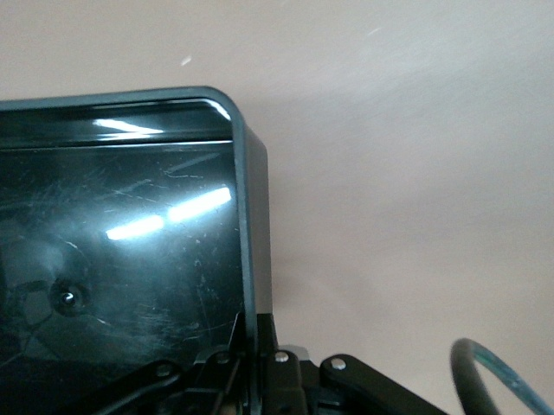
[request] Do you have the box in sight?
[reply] yes
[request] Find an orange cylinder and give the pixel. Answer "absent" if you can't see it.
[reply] absent
